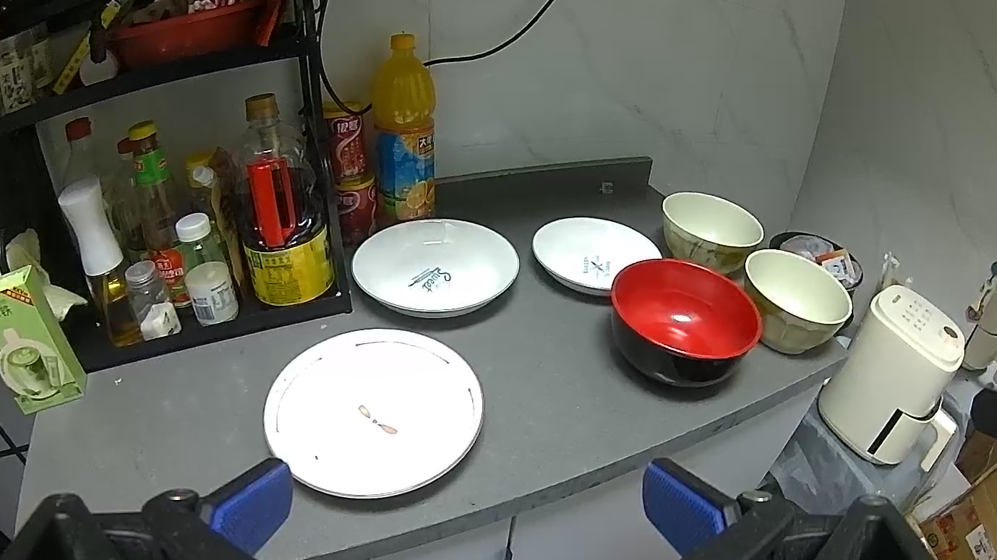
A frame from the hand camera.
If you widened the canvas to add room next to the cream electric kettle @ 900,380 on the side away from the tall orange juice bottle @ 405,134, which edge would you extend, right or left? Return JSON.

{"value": "right"}

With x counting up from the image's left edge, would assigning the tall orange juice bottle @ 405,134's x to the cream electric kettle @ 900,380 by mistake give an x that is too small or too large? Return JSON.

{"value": "too small"}

